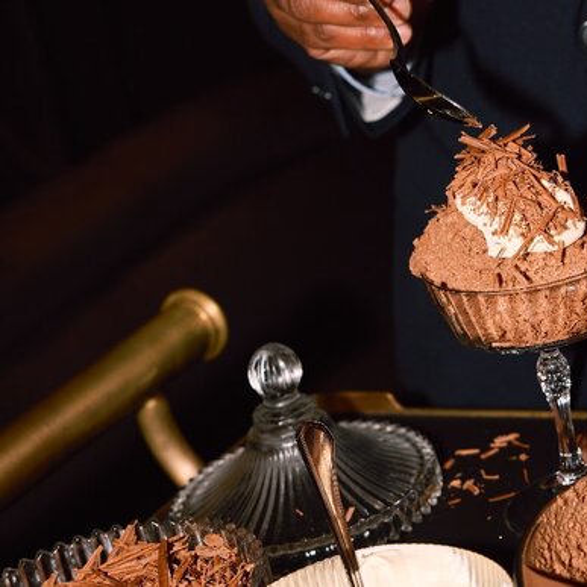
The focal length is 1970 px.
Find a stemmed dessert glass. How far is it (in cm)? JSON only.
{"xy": [543, 337], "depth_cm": 94.3}
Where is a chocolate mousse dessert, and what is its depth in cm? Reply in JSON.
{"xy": [525, 251], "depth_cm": 93.1}
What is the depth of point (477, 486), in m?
1.02
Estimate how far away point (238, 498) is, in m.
1.01
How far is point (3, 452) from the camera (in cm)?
98.4
